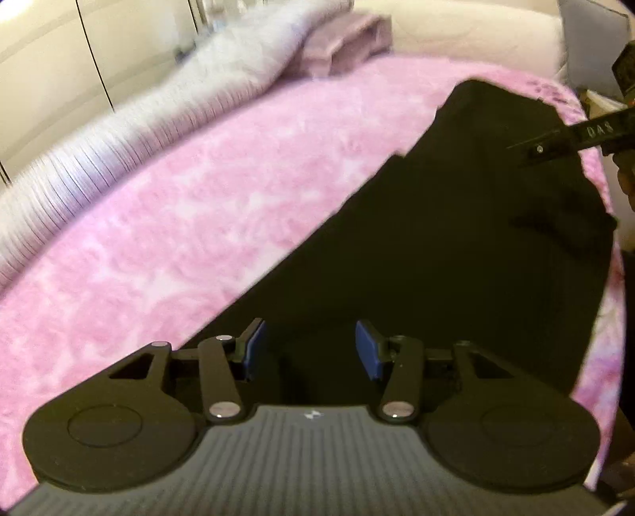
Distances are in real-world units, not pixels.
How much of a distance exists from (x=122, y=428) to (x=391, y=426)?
59mm

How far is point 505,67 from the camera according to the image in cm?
68.4

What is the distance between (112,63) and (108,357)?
2129 mm

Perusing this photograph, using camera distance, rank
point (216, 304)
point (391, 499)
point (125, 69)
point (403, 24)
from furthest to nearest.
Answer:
point (125, 69), point (403, 24), point (216, 304), point (391, 499)

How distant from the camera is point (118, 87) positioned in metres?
1.420

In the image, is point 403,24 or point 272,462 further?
point 403,24

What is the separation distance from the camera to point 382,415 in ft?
0.198

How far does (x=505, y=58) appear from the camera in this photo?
2.170 ft

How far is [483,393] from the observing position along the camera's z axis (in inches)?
2.40

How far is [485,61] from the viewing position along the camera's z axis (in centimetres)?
71.4

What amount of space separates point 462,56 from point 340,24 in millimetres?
437

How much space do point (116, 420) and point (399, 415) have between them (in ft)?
0.213

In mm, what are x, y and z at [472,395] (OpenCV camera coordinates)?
(39, 33, 61)

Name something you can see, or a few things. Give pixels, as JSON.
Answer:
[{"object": "fluffy pink blanket", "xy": [199, 218]}, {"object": "rolled pale grey duvet", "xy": [119, 151]}, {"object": "black garment", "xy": [457, 238]}, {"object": "lilac pillow", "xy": [349, 44]}]

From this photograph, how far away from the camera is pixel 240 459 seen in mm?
46

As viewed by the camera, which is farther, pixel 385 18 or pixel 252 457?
pixel 385 18

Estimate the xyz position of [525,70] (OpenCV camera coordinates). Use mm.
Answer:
(701, -650, 645)

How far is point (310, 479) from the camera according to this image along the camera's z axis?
0.139ft
